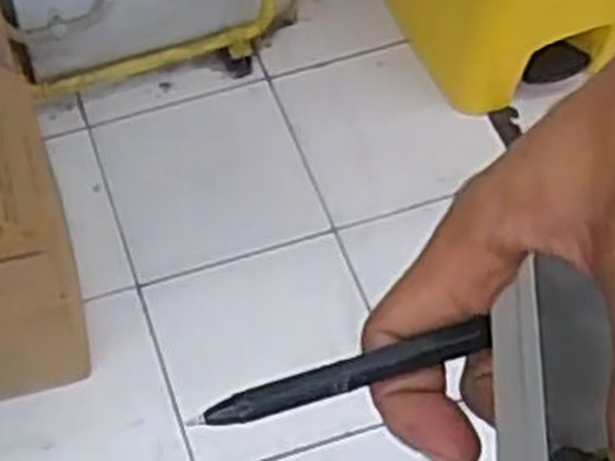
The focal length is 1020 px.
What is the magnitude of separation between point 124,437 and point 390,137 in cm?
62.7

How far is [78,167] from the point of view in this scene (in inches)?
60.55

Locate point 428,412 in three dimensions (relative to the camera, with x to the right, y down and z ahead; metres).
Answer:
(0.027, 0.042, 0.240)

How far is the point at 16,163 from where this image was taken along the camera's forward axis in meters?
1.233

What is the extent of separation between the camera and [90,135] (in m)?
1.566

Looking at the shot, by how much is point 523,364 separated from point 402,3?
1309mm

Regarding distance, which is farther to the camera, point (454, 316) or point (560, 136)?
point (454, 316)

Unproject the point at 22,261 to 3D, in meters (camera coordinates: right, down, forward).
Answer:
(-0.312, 0.034, 1.089)

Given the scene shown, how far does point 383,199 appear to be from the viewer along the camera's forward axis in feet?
5.147

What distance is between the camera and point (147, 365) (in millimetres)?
1376

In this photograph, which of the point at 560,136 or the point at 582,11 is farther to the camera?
the point at 582,11

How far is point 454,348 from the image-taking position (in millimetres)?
244

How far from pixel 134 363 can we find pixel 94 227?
230mm

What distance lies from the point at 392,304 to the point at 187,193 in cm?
130.7

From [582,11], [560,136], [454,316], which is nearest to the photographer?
[560,136]

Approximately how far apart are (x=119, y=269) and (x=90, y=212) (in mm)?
112

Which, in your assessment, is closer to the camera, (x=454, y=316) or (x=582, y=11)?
(x=454, y=316)

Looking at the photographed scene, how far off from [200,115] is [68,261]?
0.497 m

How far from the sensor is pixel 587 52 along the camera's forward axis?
63.44 inches

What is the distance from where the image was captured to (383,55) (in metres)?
1.654

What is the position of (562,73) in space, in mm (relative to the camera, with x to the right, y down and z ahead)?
(380, -237, 1611)

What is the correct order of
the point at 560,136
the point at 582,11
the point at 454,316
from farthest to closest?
the point at 582,11 → the point at 454,316 → the point at 560,136

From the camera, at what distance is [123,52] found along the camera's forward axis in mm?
1581
